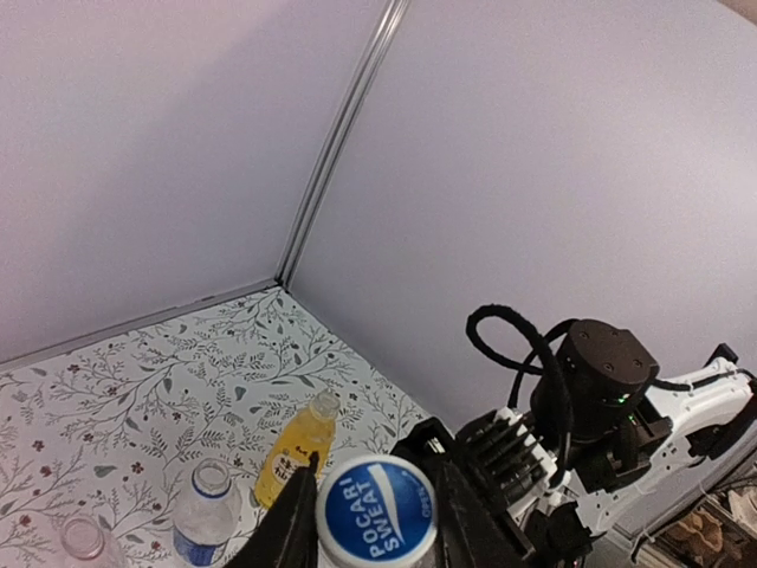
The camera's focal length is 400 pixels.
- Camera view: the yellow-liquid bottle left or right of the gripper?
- Left.
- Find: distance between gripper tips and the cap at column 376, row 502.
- Roughly 9mm.
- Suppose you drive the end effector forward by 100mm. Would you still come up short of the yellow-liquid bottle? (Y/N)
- Y.
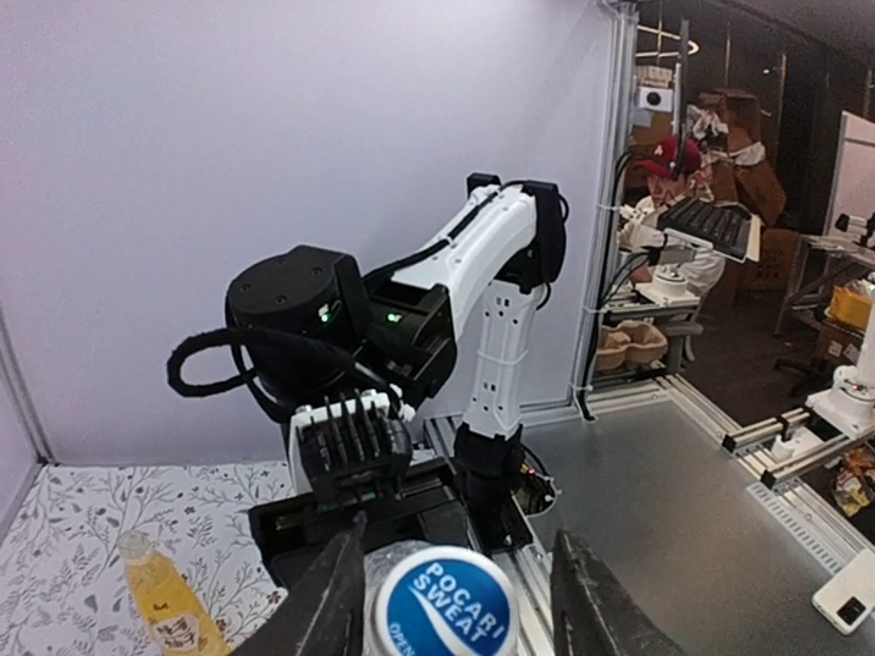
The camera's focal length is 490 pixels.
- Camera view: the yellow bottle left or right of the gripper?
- Left.
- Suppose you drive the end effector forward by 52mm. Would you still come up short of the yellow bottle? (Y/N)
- Y.
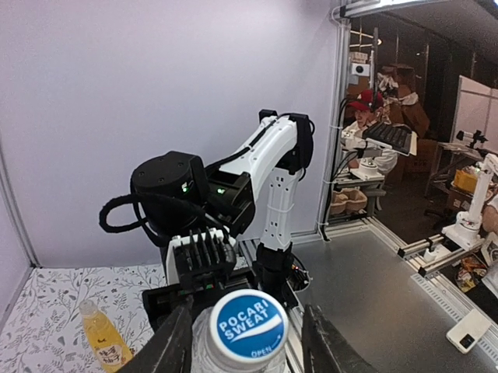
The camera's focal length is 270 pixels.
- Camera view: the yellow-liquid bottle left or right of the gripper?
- Left.
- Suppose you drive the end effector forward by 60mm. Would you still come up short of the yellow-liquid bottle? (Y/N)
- Y.
